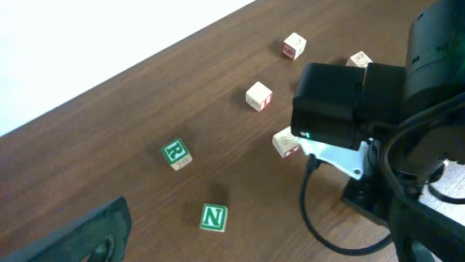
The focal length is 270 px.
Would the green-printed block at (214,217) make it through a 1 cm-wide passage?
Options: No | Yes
No
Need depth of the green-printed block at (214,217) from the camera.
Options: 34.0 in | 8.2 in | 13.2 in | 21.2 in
13.2 in
